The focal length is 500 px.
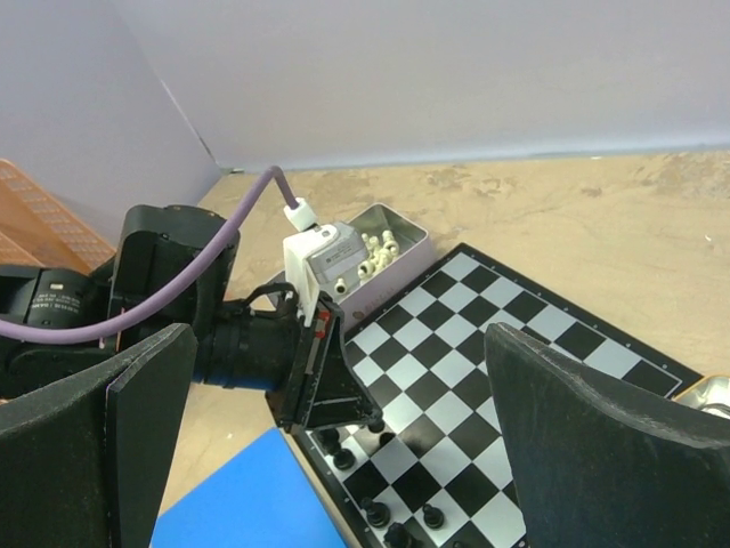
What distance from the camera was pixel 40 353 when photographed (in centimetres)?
27.2

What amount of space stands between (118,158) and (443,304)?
2.124 feet

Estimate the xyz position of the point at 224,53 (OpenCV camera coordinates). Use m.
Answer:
(-0.231, -0.360, 0.801)

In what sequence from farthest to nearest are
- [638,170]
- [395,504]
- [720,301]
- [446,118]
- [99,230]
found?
[99,230]
[446,118]
[638,170]
[720,301]
[395,504]

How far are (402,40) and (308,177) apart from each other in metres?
0.29

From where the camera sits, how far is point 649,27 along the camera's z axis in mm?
538

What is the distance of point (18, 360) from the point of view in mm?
271

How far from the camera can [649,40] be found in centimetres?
54.6

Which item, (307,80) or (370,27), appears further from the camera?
(307,80)

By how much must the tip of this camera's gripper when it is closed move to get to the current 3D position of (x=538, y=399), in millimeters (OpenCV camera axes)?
(46, 10, -40)

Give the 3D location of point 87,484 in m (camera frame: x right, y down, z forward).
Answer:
(-0.049, 0.037, 0.085)

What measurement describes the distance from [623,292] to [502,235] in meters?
0.15

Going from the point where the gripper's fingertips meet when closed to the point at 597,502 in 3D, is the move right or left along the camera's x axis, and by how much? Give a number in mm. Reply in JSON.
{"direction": "right", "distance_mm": 48}

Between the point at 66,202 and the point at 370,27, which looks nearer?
the point at 370,27

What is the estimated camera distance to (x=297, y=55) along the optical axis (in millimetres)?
749

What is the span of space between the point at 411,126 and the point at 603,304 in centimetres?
40.7

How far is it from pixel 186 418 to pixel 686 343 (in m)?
0.51

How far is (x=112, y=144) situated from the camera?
0.84m

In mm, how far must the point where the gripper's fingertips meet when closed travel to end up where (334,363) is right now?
233

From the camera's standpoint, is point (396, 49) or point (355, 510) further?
point (396, 49)

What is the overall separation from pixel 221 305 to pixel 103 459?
9.45 inches

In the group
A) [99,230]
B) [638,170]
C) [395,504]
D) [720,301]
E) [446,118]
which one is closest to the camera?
[395,504]

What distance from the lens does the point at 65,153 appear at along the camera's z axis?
0.77 metres

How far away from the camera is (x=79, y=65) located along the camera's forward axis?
77.9cm

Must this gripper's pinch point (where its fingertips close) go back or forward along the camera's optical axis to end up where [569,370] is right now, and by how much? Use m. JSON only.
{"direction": "back", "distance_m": 0.046}

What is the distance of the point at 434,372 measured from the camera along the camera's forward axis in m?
0.47

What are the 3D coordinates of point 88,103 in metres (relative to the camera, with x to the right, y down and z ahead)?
(-0.457, -0.281, 0.796)
